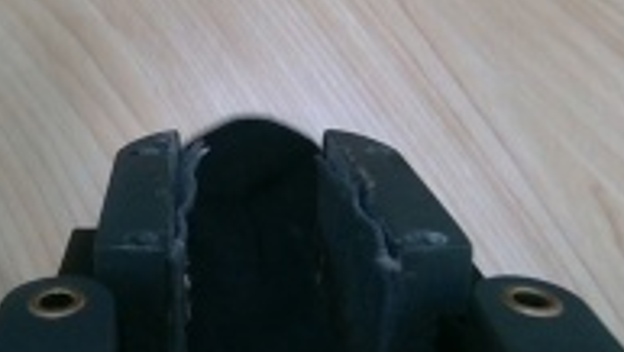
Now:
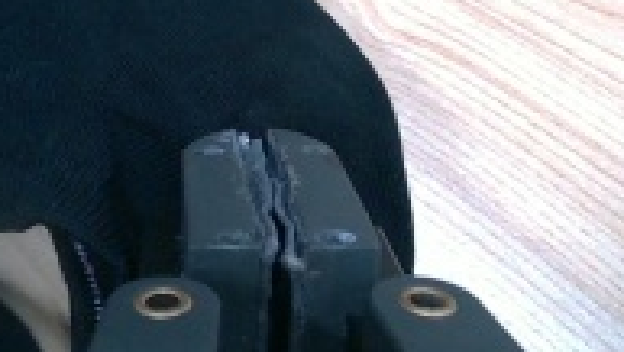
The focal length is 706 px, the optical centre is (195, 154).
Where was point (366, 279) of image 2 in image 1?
on the gripper
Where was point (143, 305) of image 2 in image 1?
on the gripper
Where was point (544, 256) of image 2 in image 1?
out of view
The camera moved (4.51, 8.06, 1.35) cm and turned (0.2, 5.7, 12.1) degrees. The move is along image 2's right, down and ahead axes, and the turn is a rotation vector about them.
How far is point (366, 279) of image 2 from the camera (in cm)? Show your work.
In image 1: it moves with the camera, so can't triangulate
Depth by eye ≈ 7.7 cm
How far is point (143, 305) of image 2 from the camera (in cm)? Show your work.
In image 1: it moves with the camera, so can't triangulate
Depth by eye ≈ 7.1 cm
